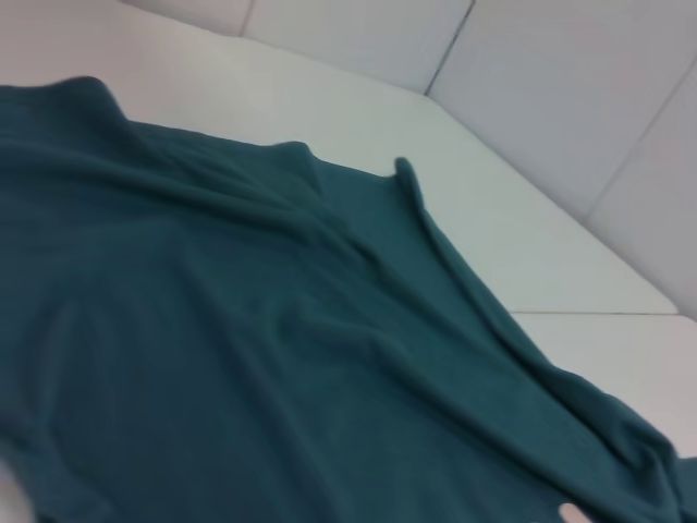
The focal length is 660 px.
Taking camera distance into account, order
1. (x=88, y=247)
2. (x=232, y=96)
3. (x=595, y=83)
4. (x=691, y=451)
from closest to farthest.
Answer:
(x=88, y=247) → (x=691, y=451) → (x=232, y=96) → (x=595, y=83)

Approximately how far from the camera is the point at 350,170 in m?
0.709

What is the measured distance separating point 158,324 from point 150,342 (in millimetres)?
17

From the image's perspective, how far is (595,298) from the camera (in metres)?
0.744

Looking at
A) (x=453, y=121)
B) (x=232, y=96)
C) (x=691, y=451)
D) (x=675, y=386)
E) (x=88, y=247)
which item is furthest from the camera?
(x=453, y=121)

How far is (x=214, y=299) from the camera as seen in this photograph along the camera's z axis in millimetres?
411

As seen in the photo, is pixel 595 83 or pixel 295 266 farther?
pixel 595 83

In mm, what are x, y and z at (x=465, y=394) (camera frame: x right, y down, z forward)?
(82, 86, 442)

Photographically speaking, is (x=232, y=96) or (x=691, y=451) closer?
(x=691, y=451)

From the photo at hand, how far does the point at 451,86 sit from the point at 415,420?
89.5cm

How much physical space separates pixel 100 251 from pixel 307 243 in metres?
0.171

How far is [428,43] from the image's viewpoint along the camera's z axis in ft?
3.787

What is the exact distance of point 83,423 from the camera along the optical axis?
0.300 m

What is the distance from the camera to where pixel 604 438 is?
0.476m

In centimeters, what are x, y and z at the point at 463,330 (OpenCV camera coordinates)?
(9.4, 5.0, 51.1)

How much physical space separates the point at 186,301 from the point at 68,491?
15.6cm

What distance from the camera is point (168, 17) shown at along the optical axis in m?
0.890

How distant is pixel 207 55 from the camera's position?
835mm

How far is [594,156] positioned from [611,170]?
0.036 meters

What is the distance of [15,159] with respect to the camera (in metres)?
0.435

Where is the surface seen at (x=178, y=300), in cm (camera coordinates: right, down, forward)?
(-9.9, 2.1, 40.4)

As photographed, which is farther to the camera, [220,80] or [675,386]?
[220,80]

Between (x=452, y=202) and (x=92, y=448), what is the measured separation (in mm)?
586
